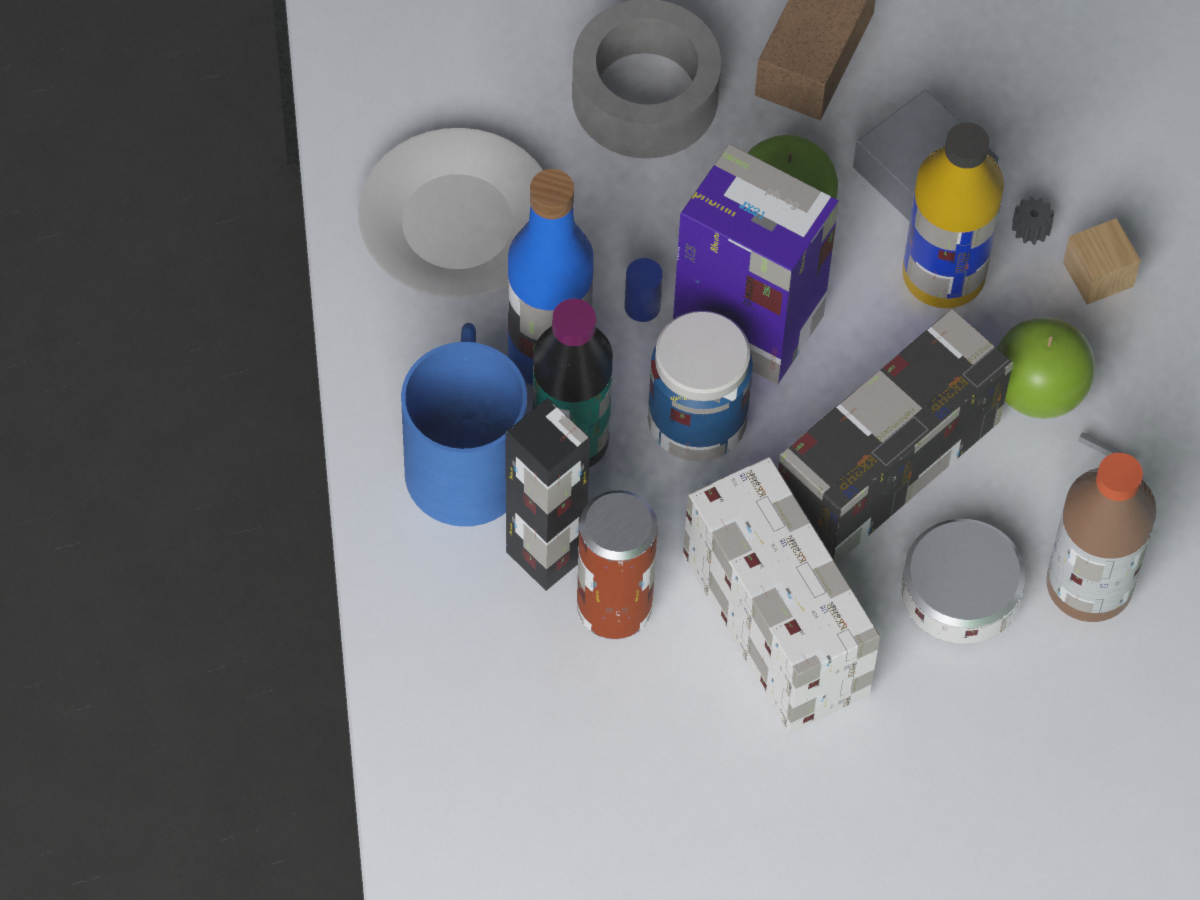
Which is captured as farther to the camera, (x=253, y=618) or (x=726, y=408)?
(x=253, y=618)

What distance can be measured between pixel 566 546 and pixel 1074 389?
38.2 centimetres

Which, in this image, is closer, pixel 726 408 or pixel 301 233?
pixel 726 408

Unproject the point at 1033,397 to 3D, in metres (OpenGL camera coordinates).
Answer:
(0.308, 0.037, -3.040)

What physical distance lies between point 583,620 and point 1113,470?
39.0cm

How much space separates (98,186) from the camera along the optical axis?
13.410 ft

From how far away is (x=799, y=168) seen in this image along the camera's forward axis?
310.1 cm

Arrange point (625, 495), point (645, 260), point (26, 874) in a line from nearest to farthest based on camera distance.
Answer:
1. point (625, 495)
2. point (645, 260)
3. point (26, 874)

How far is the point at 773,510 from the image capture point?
293.8 centimetres

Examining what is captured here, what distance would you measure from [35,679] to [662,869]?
1.08 meters

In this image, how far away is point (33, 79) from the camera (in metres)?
4.14

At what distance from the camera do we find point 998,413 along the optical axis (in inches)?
120.74

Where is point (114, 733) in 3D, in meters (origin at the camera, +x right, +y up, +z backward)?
(-0.434, -0.254, -3.823)

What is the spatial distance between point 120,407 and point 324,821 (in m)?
0.46

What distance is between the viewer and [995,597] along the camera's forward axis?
9.780 feet

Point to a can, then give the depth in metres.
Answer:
(963,581), 2.986 metres

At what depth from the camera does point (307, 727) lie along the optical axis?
3.83 metres

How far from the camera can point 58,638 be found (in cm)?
386.5
